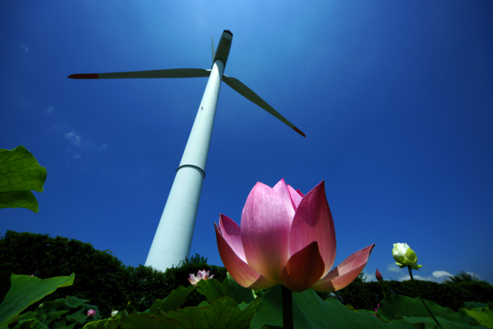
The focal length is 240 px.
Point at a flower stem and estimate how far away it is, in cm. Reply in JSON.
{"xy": [421, 297], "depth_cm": 55.8}
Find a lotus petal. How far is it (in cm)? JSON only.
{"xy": [265, 232], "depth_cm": 29.2}
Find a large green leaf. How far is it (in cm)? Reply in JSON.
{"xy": [419, 310], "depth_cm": 61.8}
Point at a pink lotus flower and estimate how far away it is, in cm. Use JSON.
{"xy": [286, 242], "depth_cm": 29.6}
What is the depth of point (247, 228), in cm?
29.9
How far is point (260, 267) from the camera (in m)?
0.30
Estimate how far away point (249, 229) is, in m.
0.30
